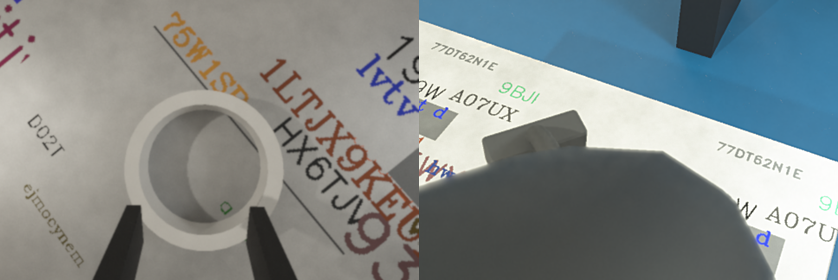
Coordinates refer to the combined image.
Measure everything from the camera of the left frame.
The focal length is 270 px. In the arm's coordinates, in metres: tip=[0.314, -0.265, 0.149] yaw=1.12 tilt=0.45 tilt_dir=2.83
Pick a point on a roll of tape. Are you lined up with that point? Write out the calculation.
Roll of tape: pixel (179, 225)
Going straight down, the gripper lands at: (201, 194)
Error right in the image ≈ -0.012 m
Error up in the image ≈ -0.016 m
Image right, in the arm's axes = (cos(yaw), sin(yaw)) = (cos(1.12), sin(1.12)) = (0.436, 0.900)
Image up, in the arm's axes = (-sin(yaw), cos(yaw)) = (-0.900, 0.436)
Move = error right × image right + error up × image up = -0.012 × (0.436, 0.900) + (-0.016) × (-0.900, 0.436) = (0.009, -0.018) m
Target = tip + move = (0.314, -0.265) + (0.009, -0.018) = (0.323, -0.283) m
Length of the move = √(0.009² + (-0.018)²) = 0.02012 m
Lined up (within 0.02 m)? 0.02012 ≥ 0.02, so no
